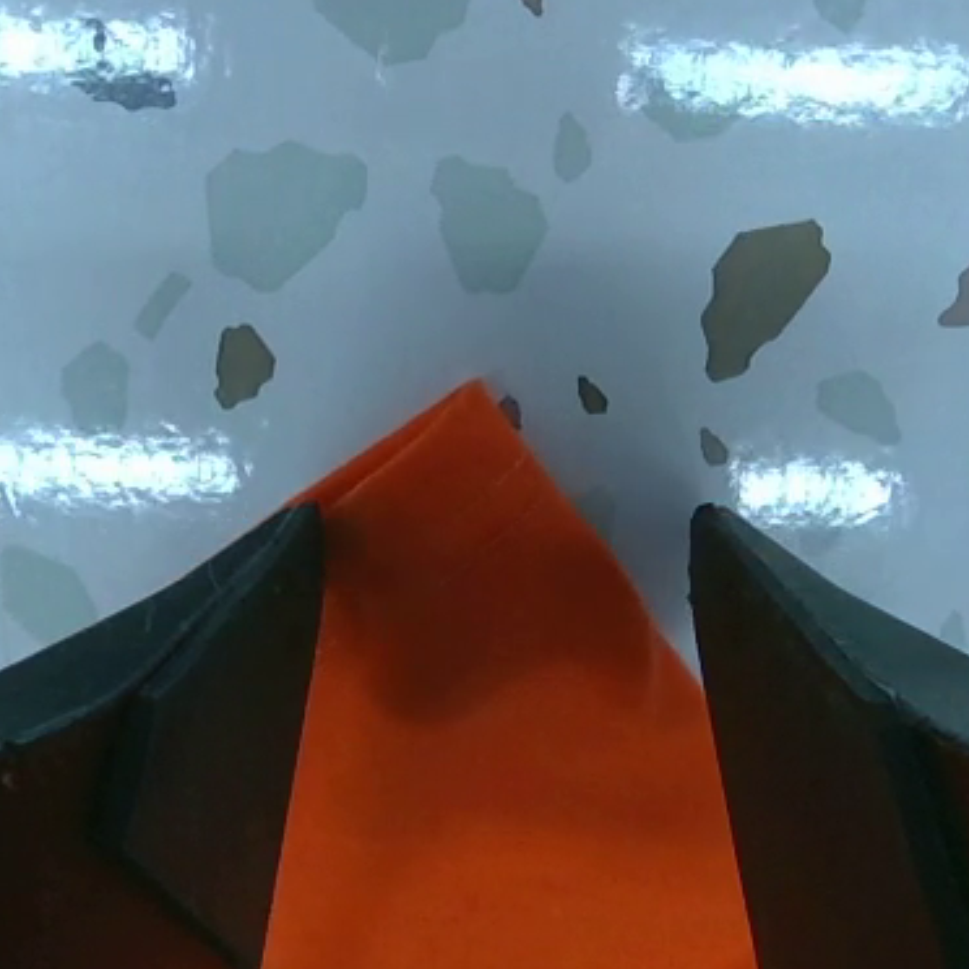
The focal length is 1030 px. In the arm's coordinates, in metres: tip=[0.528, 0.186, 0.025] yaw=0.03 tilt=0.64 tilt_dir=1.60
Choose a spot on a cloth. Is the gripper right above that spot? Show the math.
Cloth: at (506, 837)
Where the gripper would land: (503, 532)
Gap right in the picture ≈ 0.000 m
Gap up in the picture ≈ -0.052 m
Picture right, in the arm's axes = (cos(yaw), sin(yaw)) = (cos(0.03), sin(0.03)) = (1.000, 0.030)
Picture up, in the arm's axes = (-sin(yaw), cos(yaw)) = (-0.030, 1.000)
Move = gap right × picture right + gap up × picture up = 0.000 × (1.000, 0.030) + (-0.052) × (-0.030, 1.000) = (0.002, -0.052) m
Target = tip + move = (0.528, 0.186) + (0.002, -0.052) = (0.530, 0.134) m
Distance to move = √(0.002² + (-0.052)²) = 0.052 m
Lined up (within 0.02 m)? 0.052 ≥ 0.02, so no
